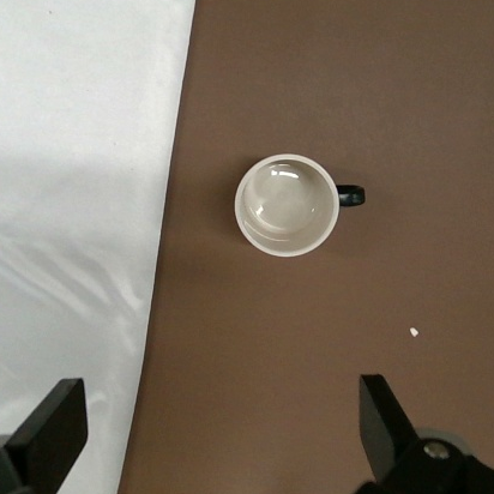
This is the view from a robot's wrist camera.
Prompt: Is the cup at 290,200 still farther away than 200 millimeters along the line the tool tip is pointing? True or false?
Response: True

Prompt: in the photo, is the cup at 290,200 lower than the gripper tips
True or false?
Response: False

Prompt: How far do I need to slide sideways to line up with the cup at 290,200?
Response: Right 2 inches

